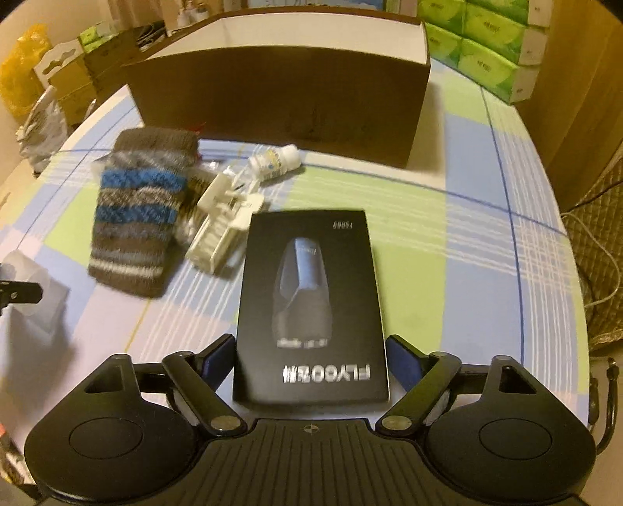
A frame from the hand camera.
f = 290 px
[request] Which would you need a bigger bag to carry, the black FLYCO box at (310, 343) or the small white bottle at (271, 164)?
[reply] the black FLYCO box
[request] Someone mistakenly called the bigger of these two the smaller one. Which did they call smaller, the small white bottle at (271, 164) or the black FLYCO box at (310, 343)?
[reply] the black FLYCO box
